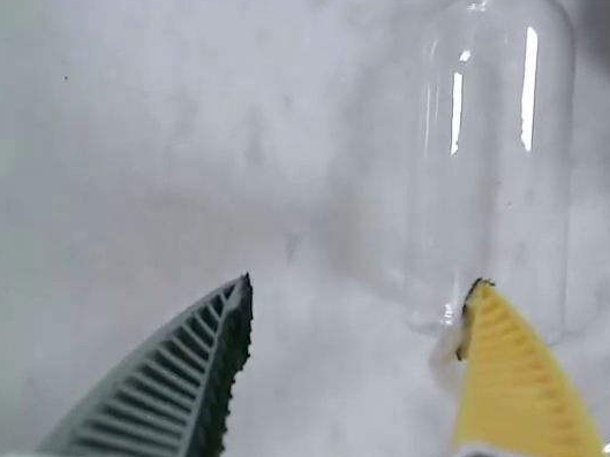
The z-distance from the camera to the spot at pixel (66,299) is 6.7 in.
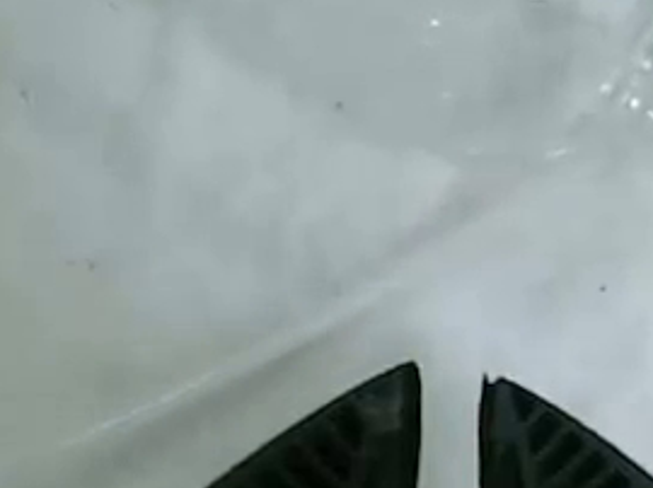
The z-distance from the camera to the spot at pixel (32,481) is 6.1 in.
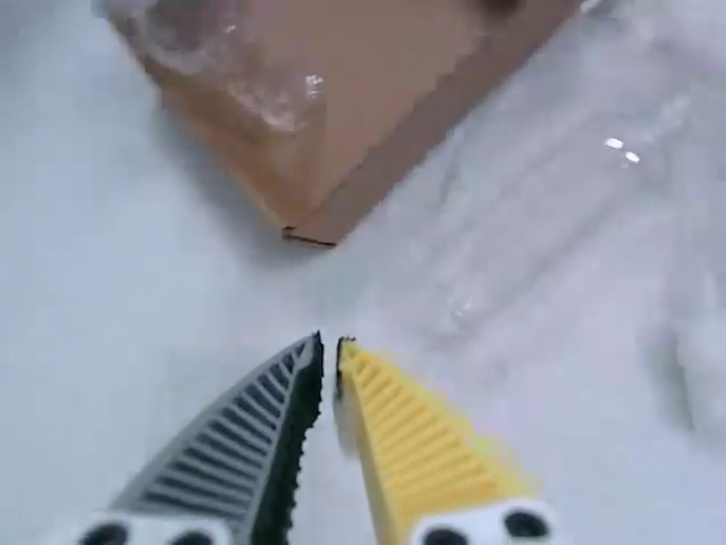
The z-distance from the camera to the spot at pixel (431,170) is 9.2 in.
